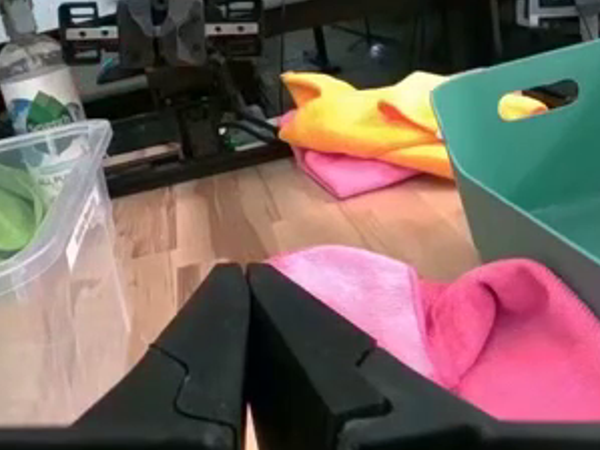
Query: Tell me the distance from the viewpoint to point column 153, row 167.
Result: 0.770 meters.
Query: the depth at point column 310, row 221?
Result: 0.597 meters.
Query: Distance from camera: which is greater, point column 231, row 234 or point column 352, row 264?
Result: Point column 231, row 234.
